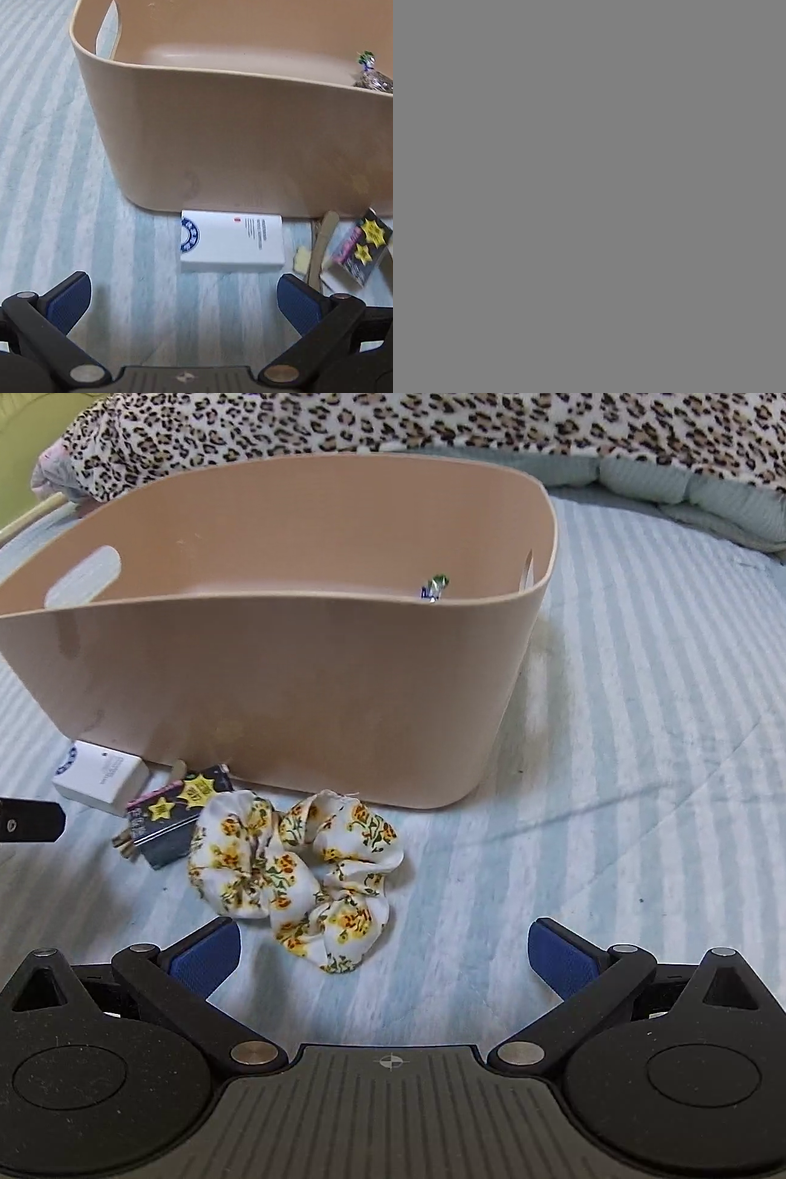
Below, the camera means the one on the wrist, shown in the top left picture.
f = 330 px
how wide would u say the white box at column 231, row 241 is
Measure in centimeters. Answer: 3.3
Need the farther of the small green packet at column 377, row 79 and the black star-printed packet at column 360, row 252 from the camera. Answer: small green packet
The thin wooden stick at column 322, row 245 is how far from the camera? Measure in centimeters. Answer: 18.5
